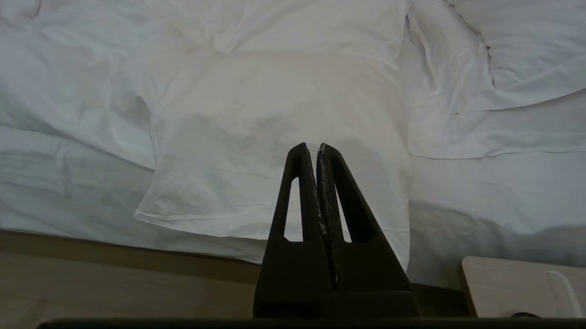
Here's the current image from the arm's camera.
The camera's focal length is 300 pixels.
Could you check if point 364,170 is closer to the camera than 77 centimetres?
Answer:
Yep.
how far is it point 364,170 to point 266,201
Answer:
14.0 centimetres.
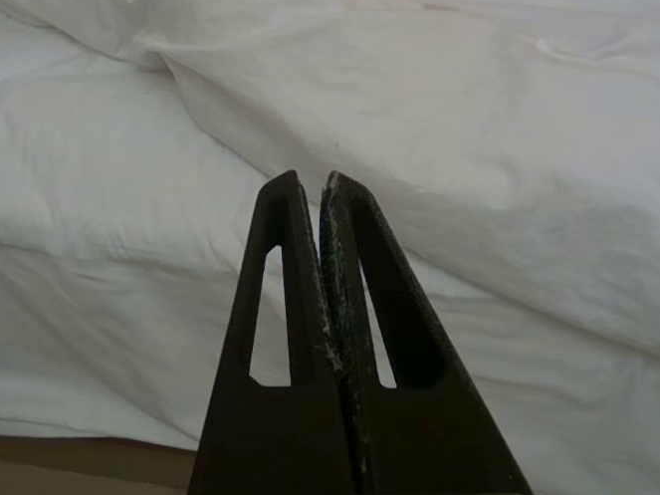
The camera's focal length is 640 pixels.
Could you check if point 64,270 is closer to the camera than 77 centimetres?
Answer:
Yep.
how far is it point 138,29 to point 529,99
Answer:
33.3 centimetres.
